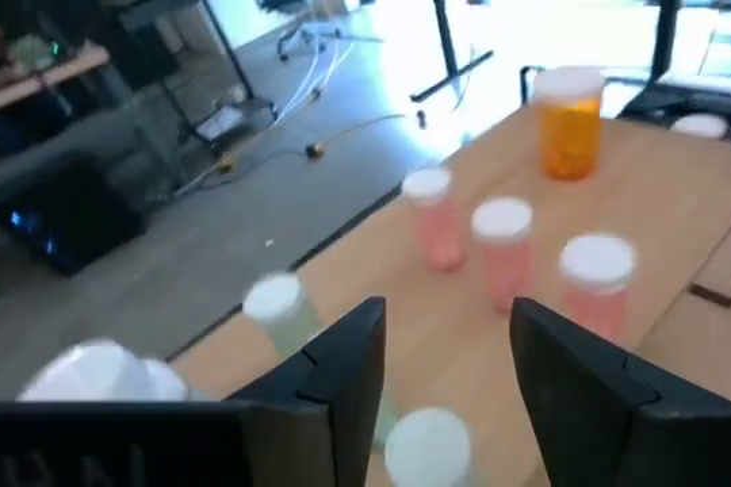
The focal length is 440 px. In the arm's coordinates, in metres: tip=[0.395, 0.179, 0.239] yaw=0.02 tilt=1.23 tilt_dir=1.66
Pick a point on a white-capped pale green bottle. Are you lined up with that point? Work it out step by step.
White-capped pale green bottle: at (425, 444)
Spot straight below the gripper: (468, 412)
Offset right in the picture ~ -0.013 m
Offset up in the picture ~ -0.009 m
Picture right, in the arm's axes = (cos(yaw), sin(yaw)) = (cos(0.02), sin(0.02)) = (1.000, 0.020)
Picture up, in the arm's axes = (-sin(yaw), cos(yaw)) = (-0.020, 1.000)
Move = offset right * picture right + offset up * picture up = -0.013 * (1.000, 0.020) + (-0.009) * (-0.020, 1.000) = (-0.013, -0.009) m
Goal = tip + move = (0.395, 0.179) + (-0.013, -0.009) = (0.382, 0.170) m
Length of the move = sqrt((-0.013)**2 + (-0.009)**2) = 0.016 m
Lined up (within 0.02 m)? 0.016 < 0.02, so yes
